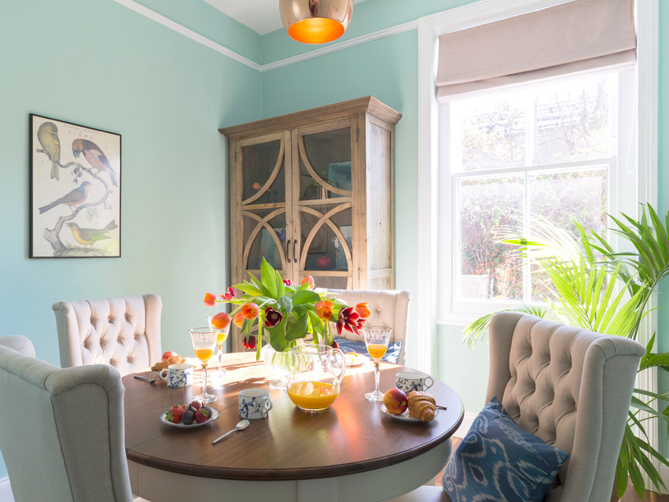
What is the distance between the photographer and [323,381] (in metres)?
1.26

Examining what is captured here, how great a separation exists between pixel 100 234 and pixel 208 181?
35.3 inches

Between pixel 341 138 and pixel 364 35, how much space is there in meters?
0.87

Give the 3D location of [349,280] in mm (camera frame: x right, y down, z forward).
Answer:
(86, 173, 2721)

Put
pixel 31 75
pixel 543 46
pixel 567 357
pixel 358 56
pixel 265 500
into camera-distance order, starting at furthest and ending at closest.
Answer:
1. pixel 358 56
2. pixel 543 46
3. pixel 31 75
4. pixel 567 357
5. pixel 265 500

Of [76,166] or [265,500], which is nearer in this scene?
[265,500]

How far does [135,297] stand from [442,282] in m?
1.83

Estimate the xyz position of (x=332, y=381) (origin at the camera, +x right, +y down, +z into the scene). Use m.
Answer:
(-0.01, 0.35, 1.26)

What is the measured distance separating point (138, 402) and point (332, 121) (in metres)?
2.00

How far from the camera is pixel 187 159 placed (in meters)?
2.97

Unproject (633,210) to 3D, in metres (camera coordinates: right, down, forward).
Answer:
(1.52, -0.21, 2.40)

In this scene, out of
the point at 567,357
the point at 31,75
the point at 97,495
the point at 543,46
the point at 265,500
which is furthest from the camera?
the point at 543,46

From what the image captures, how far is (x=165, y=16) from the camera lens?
2812mm

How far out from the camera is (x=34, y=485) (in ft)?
2.73

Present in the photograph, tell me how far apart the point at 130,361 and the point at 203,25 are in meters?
2.29

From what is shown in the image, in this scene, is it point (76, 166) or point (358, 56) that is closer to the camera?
point (76, 166)

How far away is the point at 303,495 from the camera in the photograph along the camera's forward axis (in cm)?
95

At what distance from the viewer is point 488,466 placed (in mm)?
1086

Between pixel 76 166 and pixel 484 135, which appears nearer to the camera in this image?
pixel 76 166

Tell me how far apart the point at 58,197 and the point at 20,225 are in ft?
0.73

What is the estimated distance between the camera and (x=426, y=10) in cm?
291

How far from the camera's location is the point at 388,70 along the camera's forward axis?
9.97 feet

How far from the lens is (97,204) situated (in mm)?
2400
